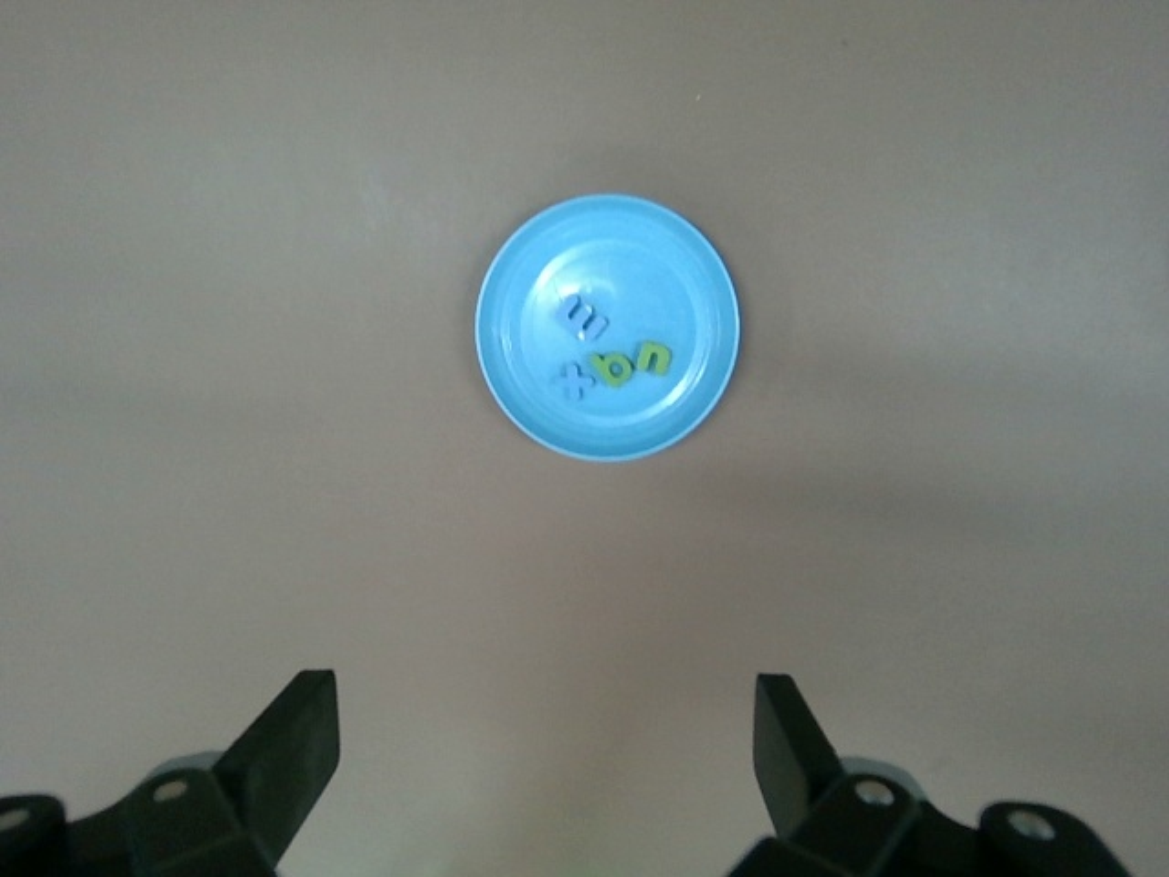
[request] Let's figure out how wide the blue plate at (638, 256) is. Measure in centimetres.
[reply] 20.1
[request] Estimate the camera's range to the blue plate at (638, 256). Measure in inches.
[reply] 21.4
